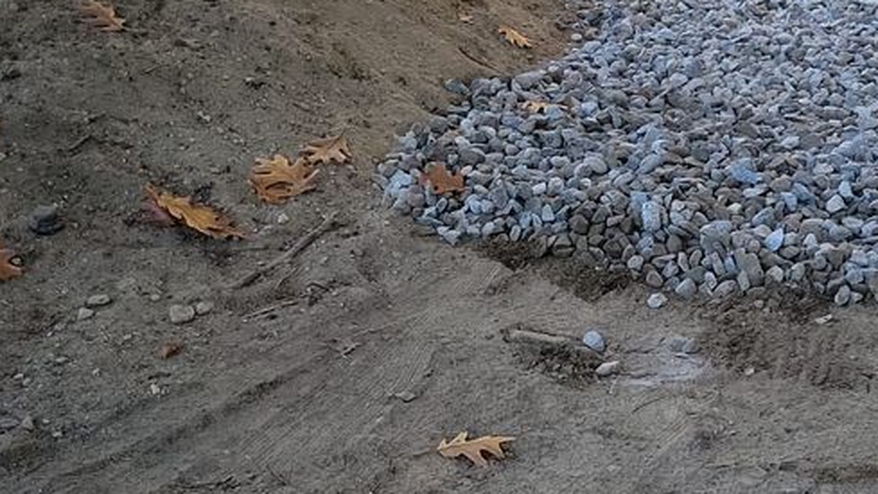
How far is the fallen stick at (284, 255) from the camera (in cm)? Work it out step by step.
Edges: (236, 290), (340, 215)
Real span ≈ 46.5 cm
Span in the image = √((340 − 236)² + (290 − 215)²) = 128 px
Focal length ≈ 1170 px
Distance from the camera = focal length × real span ÷ span in the image = 1170 × 46.5 ÷ 128 = 425.0 cm
